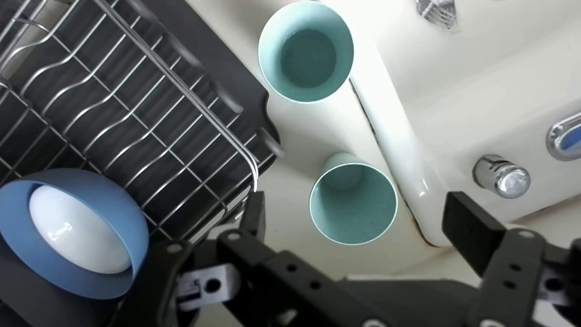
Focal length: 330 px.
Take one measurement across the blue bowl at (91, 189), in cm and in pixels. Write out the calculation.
Actual size ≈ 14.2 cm
Edges: (45, 279), (96, 173)
Size in pixels = √((96 - 45)² + (279 - 173)²) = 118 px
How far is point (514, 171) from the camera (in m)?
0.378
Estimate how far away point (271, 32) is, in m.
0.310
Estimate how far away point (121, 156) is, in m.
0.417
